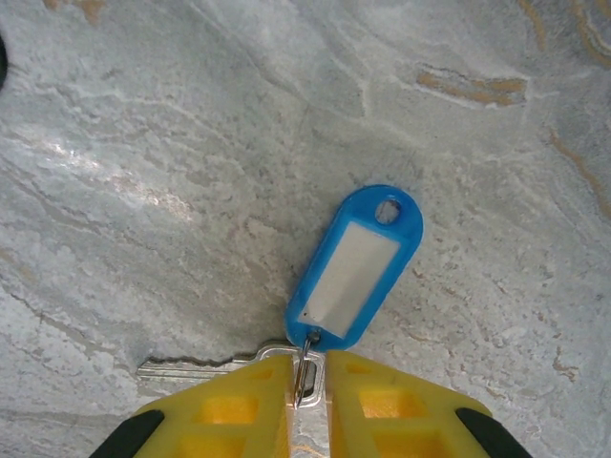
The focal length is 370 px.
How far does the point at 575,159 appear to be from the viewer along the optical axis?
0.280 ft

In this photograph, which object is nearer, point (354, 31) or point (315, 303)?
point (354, 31)

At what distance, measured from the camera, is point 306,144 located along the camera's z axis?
0.08 m

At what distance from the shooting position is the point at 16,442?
4.54 inches

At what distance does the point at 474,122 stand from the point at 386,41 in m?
0.03

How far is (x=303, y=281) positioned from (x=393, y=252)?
0.078 feet

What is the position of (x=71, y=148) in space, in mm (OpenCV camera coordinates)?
(-51, -18, 80)

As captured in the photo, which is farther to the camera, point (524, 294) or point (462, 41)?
point (524, 294)

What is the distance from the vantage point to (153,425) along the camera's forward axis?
6.1 centimetres

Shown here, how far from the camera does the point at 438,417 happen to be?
0.06 m

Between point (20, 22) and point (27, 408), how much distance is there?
0.344 ft

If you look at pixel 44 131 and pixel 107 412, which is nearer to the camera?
pixel 44 131

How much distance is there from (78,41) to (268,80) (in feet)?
0.12

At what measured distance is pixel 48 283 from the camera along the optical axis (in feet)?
0.31

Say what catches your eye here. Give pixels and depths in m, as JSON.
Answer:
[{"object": "blue-tagged key", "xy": [355, 266], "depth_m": 0.094}]

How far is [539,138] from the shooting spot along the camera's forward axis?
0.08 m

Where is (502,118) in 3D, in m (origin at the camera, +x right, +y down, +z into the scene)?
(0.043, -0.024, 0.081)

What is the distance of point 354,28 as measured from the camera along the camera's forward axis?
0.07 metres
